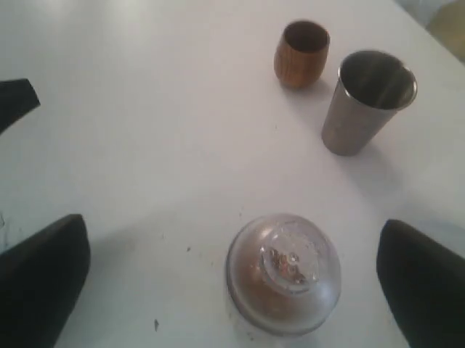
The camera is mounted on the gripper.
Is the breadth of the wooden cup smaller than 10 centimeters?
yes
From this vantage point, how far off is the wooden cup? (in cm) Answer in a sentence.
The camera is separated from the wooden cup by 48.3 centimeters.
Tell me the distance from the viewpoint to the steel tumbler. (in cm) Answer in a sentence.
In camera coordinates, the steel tumbler has a depth of 44.2 centimeters.
